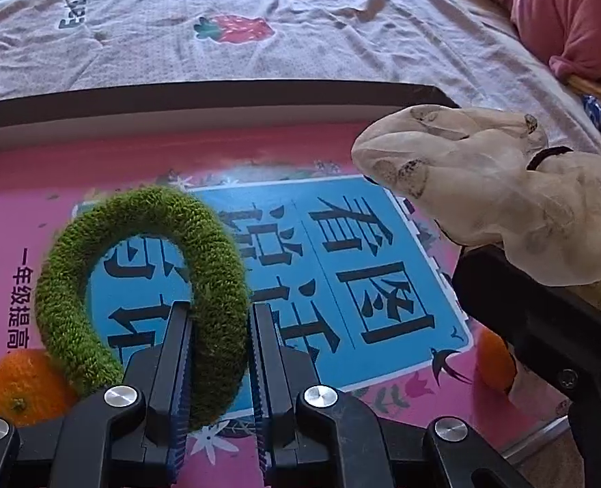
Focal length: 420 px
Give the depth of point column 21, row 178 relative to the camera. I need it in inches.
7.3
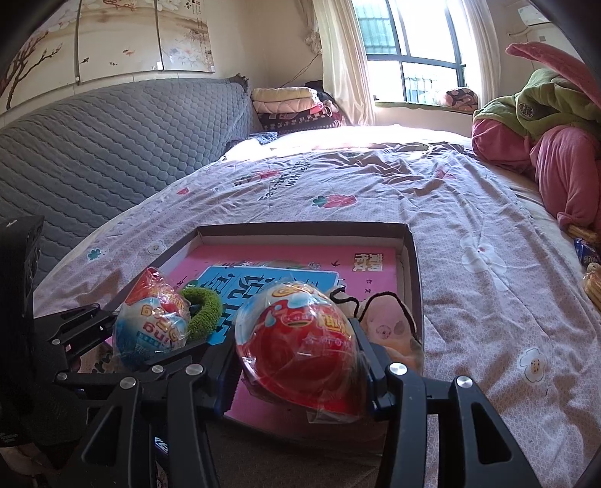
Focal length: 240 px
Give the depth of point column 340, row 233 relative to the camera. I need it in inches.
10.7
